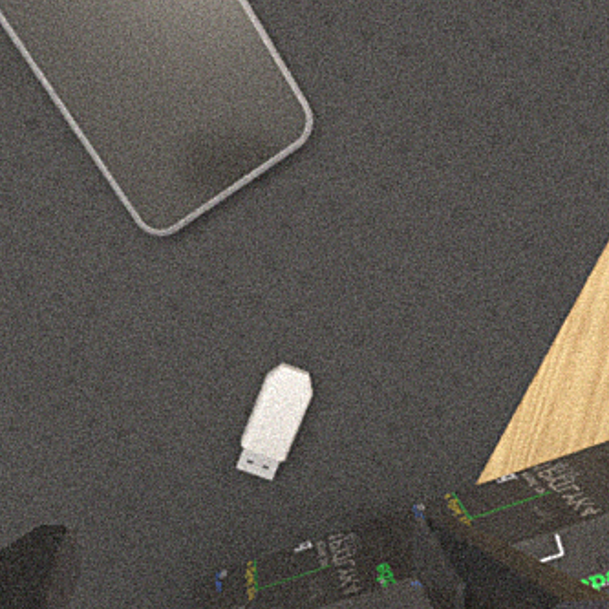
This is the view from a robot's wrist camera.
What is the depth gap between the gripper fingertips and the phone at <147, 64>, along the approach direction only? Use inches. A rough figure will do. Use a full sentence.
Only counting the approach direction, the phone at <147, 64> is forward of the fingertip plane by 4 inches.

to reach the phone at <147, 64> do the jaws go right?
No.

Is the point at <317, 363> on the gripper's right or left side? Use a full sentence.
The side of the gripper that the point at <317, 363> is on is the right.

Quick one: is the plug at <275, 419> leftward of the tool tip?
No.

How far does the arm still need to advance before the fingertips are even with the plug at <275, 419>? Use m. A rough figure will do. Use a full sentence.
To be level with the plug at <275, 419>, the gripper must still advance 0.12 meters.

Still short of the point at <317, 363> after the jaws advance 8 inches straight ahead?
No.

